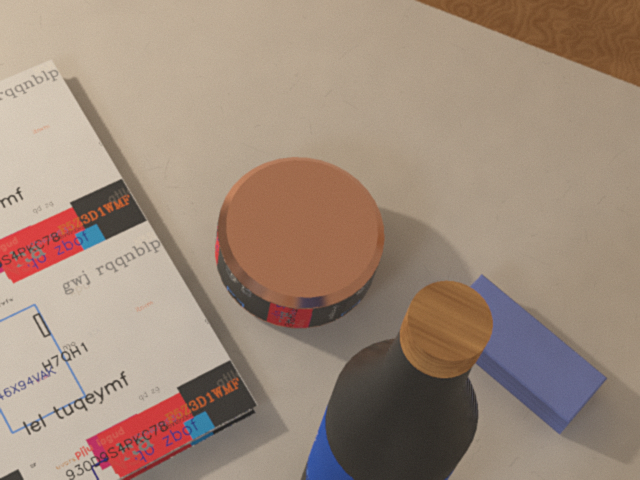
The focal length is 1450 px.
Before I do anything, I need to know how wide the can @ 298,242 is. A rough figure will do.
8 centimetres

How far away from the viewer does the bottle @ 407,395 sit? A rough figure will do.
53 centimetres

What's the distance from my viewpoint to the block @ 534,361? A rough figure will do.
73 centimetres

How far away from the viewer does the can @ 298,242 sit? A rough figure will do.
73 centimetres

